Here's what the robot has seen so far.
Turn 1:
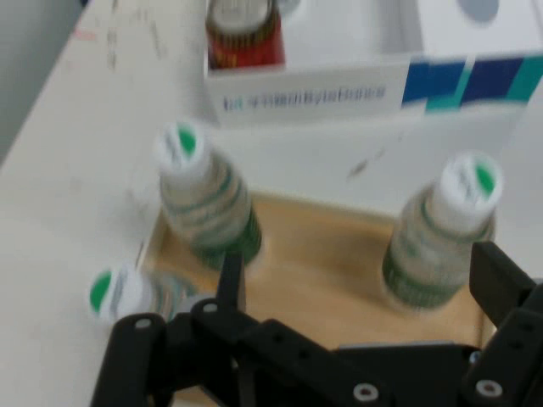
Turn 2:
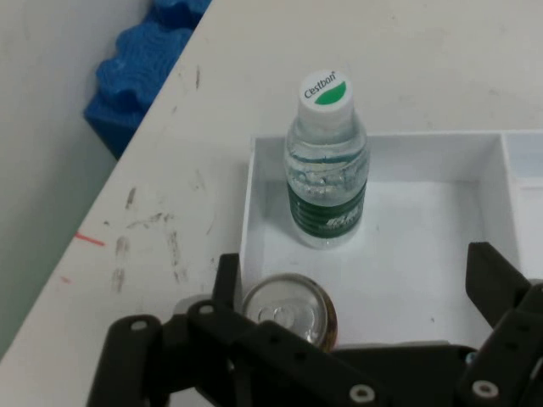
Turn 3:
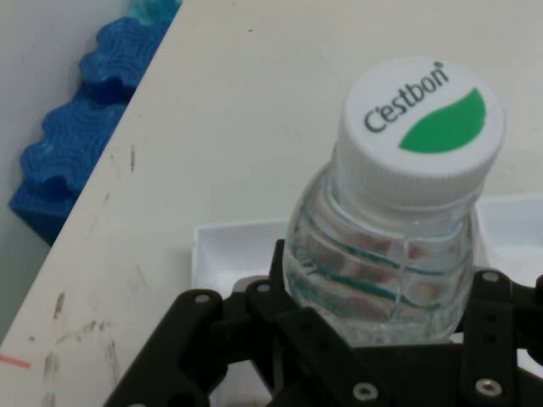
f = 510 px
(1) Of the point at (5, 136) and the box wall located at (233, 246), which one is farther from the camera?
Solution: The point at (5, 136)
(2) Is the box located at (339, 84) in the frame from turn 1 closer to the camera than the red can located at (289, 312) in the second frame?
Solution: Nope
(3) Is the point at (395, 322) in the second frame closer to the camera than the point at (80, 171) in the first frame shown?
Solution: Yep
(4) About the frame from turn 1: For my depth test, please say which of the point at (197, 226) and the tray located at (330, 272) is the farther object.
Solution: The tray located at (330, 272)
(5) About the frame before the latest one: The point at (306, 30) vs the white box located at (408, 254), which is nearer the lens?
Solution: The white box located at (408, 254)
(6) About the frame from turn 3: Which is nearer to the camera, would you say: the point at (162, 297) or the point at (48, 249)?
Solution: The point at (162, 297)
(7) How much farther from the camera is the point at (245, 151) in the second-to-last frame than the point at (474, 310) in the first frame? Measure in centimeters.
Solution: 8.0 cm
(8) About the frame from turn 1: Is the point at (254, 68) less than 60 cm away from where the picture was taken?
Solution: Yep
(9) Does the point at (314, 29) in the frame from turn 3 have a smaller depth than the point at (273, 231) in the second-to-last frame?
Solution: Nope
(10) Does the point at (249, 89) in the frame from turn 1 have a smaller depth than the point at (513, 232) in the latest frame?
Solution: Nope
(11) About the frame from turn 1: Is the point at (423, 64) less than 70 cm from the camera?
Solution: Yep
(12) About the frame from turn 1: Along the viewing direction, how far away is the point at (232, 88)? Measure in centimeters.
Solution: Approximately 46.2 cm
